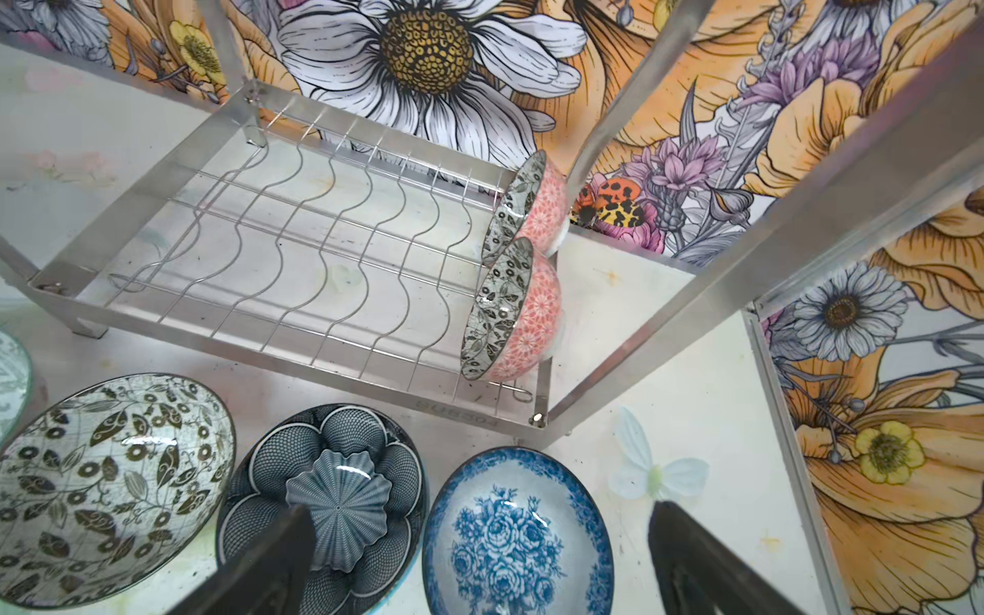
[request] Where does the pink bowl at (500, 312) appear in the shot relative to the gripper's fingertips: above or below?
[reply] above
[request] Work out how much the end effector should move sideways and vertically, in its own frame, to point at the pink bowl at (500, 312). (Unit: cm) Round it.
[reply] right by 2; down by 5
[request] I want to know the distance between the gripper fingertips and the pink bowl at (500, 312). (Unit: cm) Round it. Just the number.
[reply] 25
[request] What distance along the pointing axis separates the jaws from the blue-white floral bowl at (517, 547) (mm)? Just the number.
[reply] 95
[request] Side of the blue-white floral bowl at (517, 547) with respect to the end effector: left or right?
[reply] right
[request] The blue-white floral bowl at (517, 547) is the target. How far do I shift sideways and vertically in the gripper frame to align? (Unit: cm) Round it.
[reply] right by 3; down by 16
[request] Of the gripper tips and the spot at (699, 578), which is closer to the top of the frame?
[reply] the gripper tips
